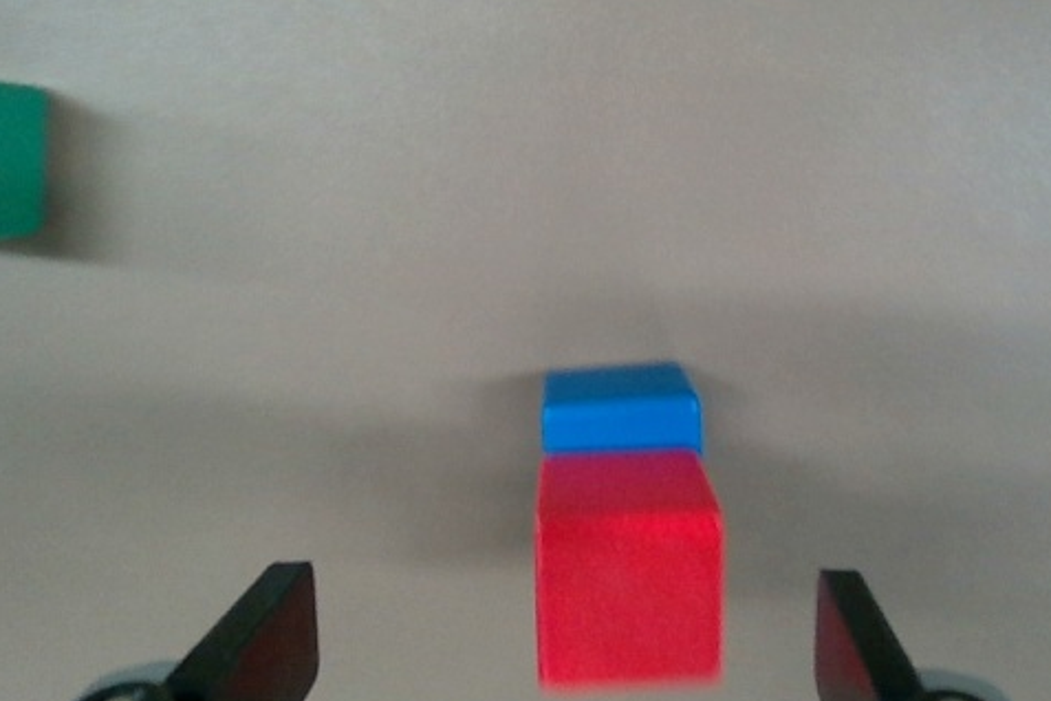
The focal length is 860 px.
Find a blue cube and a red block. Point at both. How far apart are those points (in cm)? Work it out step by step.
Blue cube: at (629, 406), depth ~ 26.4 cm
Red block: at (629, 519), depth ~ 21.5 cm
Offset across the image ~ 2.1 cm
Depth offset = 26.4 - 21.5 = 4.9 cm
Total distance = sqrt(offset across the image**2 + depth offset**2) = sqrt(2.1**2 + 4.9**2) = 5.3 cm
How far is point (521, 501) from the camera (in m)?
0.314
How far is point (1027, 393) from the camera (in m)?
0.323
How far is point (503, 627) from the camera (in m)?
0.321
